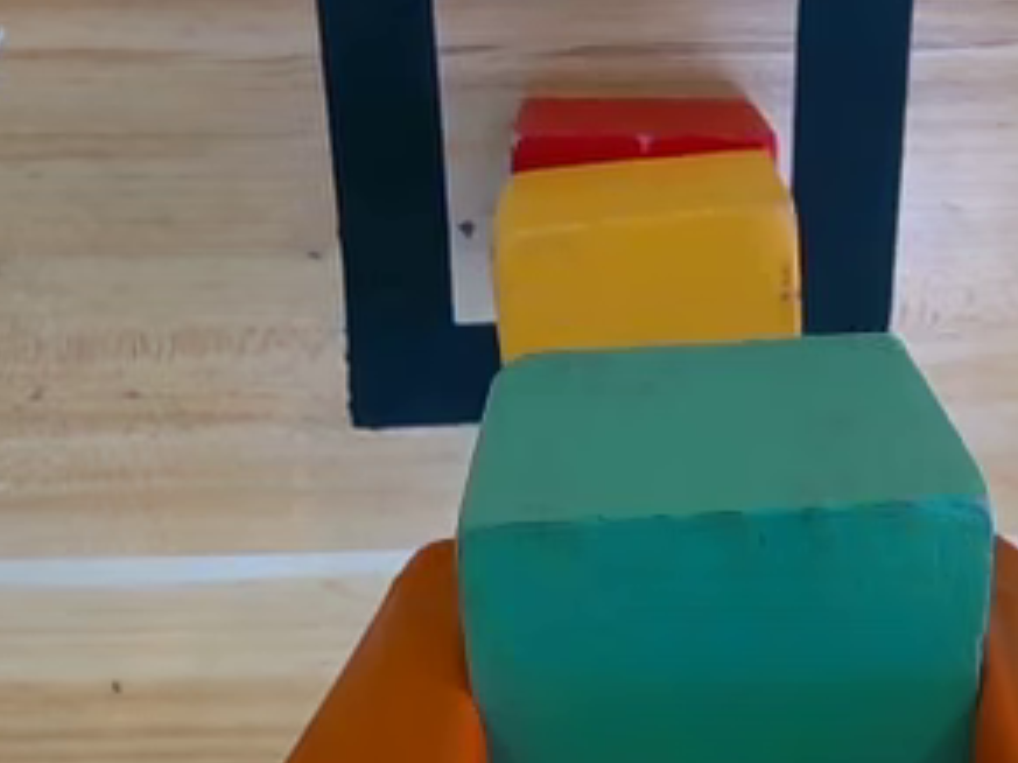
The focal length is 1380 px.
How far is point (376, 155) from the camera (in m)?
0.244
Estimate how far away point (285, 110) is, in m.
0.240
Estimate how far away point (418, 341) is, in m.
0.258
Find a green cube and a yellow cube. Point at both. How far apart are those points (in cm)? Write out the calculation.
Green cube: pixel (725, 617), depth ≈ 10.7 cm
Yellow cube: pixel (645, 257), depth ≈ 17.4 cm
Gap across the image ≈ 4.0 cm
Depth gap = 17.4 − 10.7 = 6.7 cm
Distance = √(gap across the image² + depth gap²) = √(4.0² + 6.7²) = 7.8 cm
